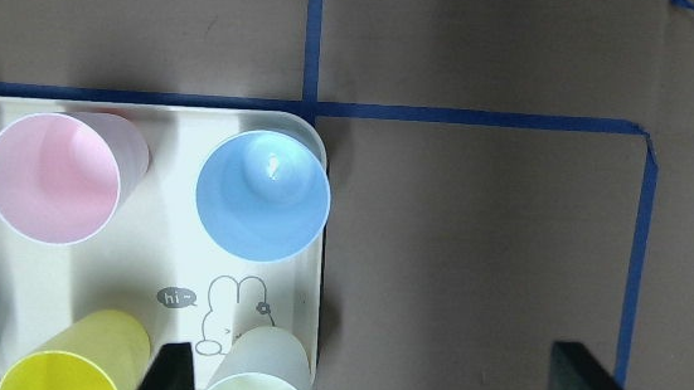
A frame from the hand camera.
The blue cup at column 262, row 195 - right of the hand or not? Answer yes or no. No.
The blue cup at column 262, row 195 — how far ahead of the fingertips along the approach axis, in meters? 0.243 m.
